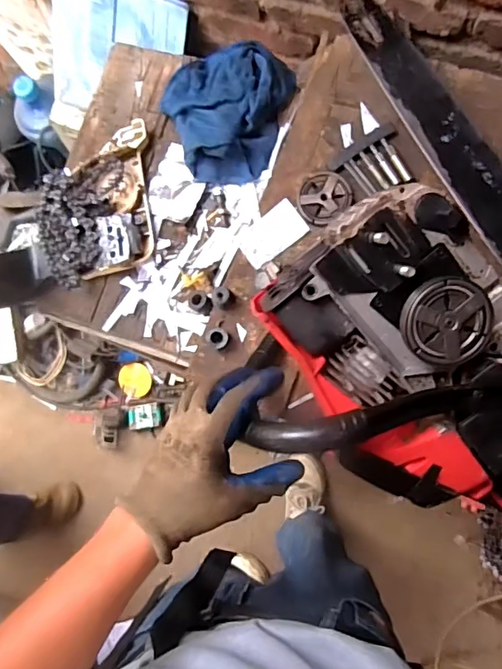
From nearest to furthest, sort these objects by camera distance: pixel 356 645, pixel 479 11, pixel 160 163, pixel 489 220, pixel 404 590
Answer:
pixel 356 645 → pixel 489 220 → pixel 160 163 → pixel 479 11 → pixel 404 590

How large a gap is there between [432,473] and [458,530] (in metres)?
1.022

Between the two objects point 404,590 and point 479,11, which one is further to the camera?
point 404,590

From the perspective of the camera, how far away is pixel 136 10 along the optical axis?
94.3cm

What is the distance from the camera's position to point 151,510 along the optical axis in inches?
15.09

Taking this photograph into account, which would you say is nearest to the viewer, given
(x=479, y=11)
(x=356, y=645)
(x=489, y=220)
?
(x=356, y=645)

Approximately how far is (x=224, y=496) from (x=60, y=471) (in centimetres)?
125.7

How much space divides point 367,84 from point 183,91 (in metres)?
0.229

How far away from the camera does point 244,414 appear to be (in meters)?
0.396

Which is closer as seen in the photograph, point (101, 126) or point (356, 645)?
point (356, 645)

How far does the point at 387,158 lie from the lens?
0.606m

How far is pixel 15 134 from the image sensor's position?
4.432ft

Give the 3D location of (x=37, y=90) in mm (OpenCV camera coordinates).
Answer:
(-520, -592, 1249)

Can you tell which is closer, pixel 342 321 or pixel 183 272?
pixel 342 321

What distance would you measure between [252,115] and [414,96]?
0.646ft

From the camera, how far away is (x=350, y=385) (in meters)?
0.426

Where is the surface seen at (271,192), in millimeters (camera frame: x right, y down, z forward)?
(25, -174, 626)

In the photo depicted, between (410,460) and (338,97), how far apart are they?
0.459 metres

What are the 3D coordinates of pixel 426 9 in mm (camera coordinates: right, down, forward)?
(259, -479, 763)

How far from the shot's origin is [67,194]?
607 millimetres

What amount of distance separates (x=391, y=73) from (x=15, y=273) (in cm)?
52.6

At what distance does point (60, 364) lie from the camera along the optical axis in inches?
57.70

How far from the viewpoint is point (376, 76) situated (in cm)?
63.3
